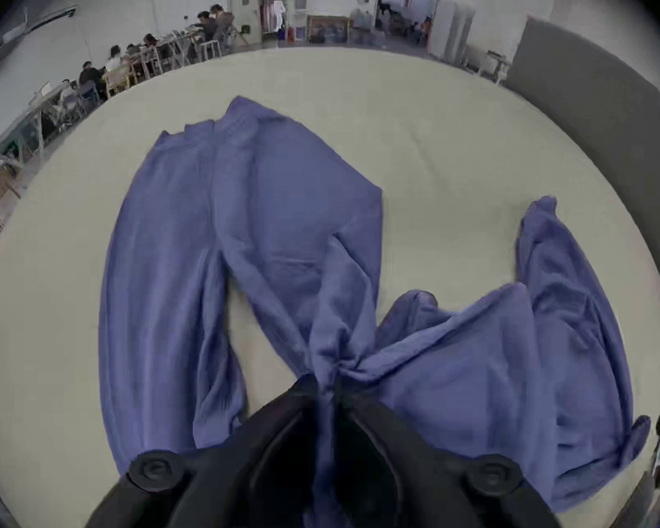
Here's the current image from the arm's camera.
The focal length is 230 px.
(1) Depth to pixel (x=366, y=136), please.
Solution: approximately 22.7 cm
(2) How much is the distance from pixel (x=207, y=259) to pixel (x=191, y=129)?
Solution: approximately 18.0 cm
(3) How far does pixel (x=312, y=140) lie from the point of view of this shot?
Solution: approximately 20.9 cm
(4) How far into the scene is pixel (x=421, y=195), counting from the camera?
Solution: approximately 18.4 cm
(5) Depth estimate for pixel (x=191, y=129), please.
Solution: approximately 22.3 cm
